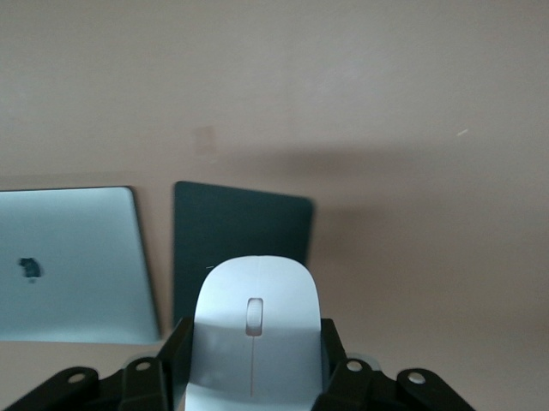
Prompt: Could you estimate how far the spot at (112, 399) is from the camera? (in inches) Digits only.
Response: 4.1

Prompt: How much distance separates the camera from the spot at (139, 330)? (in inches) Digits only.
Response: 16.8

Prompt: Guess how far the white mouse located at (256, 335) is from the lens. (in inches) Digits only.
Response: 5.4

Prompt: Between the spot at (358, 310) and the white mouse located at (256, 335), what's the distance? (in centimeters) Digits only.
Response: 28.3

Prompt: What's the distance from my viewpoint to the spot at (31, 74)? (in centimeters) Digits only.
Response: 36.2

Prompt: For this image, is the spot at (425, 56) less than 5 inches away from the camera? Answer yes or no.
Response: No

